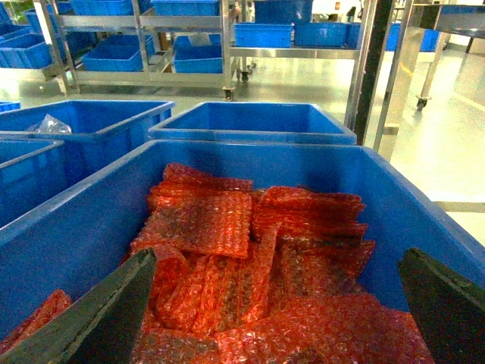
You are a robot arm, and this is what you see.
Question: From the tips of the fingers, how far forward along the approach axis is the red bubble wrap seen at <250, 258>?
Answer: About 18.4 centimeters, forward only.

